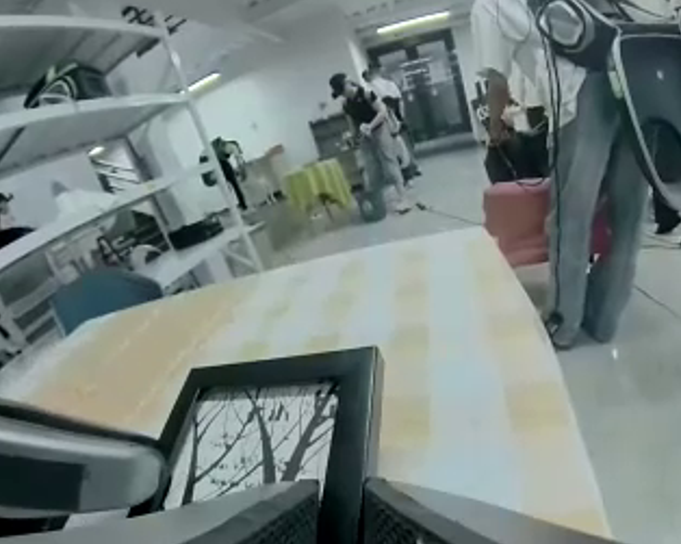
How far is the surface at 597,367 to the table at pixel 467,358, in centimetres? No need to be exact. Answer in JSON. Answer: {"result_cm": 119}
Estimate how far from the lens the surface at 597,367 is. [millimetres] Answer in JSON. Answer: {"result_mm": 976}
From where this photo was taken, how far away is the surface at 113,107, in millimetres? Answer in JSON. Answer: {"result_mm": 1252}
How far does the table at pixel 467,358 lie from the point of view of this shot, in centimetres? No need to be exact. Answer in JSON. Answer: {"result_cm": 19}
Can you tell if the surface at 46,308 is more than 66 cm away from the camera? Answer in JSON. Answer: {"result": true}
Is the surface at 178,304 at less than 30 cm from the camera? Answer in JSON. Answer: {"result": false}
